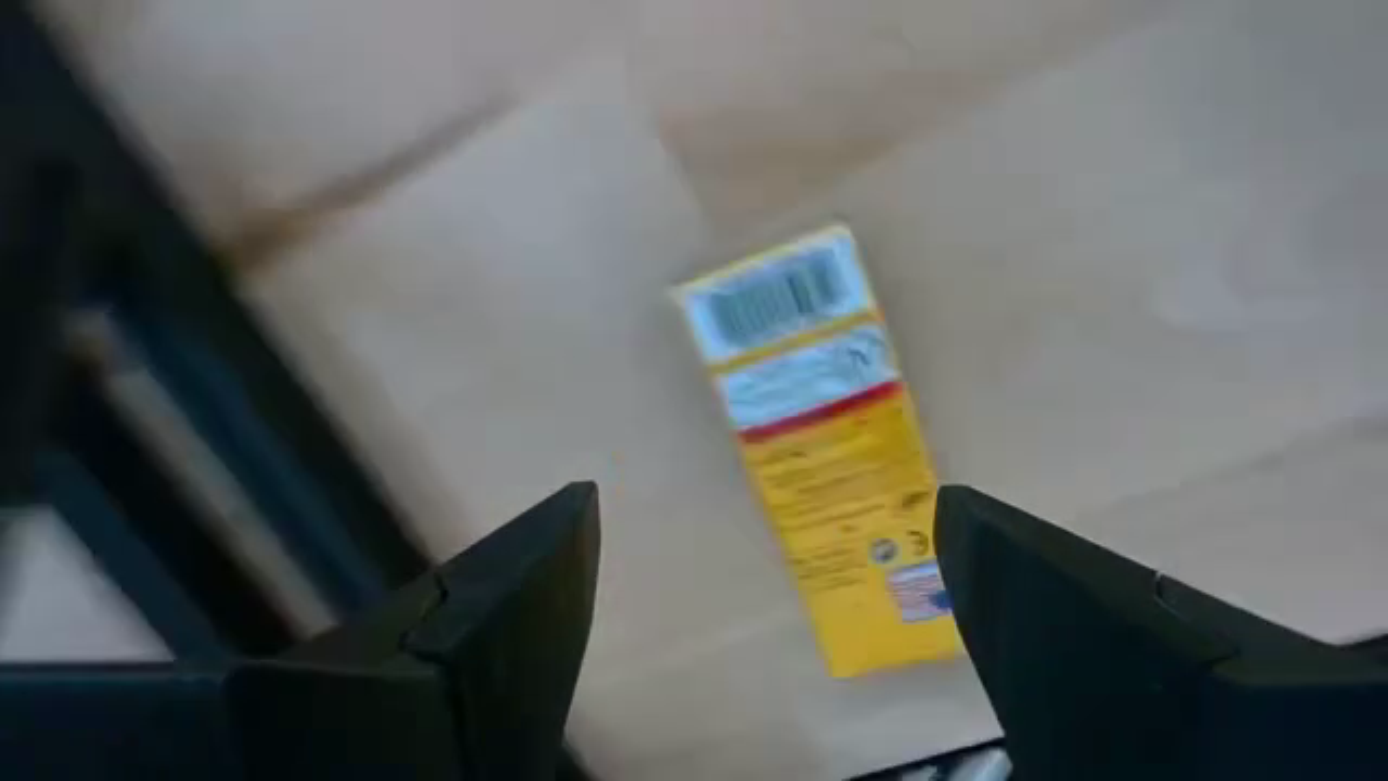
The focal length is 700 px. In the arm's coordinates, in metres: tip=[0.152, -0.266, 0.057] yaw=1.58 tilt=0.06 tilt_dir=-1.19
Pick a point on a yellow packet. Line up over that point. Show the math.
Yellow packet: pixel (825, 445)
Where the gripper would land: (759, 431)
Gap right in the picture ~ 0.013 m
Gap up in the picture ~ -0.002 m
Picture right, in the arm's axes = (cos(yaw), sin(yaw)) = (cos(1.58), sin(1.58)) = (-0.009, 1.000)
Picture up, in the arm's axes = (-sin(yaw), cos(yaw)) = (-1.000, -0.009)
Move = gap right * picture right + gap up * picture up = 0.013 * (-0.009, 1.000) + (-0.002) * (-1.000, -0.009) = (0.002, 0.013) m
Target = tip + move = (0.152, -0.266) + (0.002, 0.013) = (0.154, -0.253) m
Length of the move = sqrt(0.002**2 + 0.013**2) = 0.013 m
Already lined up (within 0.02 m)? 0.013 < 0.02, so yes
